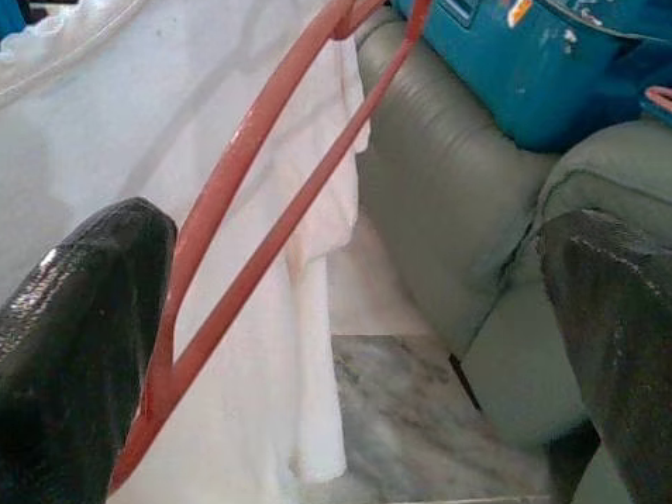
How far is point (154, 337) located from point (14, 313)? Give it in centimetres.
about 3.4 centimetres
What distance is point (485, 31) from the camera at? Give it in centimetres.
about 80.6 centimetres
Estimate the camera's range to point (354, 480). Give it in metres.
about 0.852 metres
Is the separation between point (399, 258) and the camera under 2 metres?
yes
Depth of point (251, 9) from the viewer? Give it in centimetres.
about 23.7 centimetres
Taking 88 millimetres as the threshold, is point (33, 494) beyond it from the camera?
no
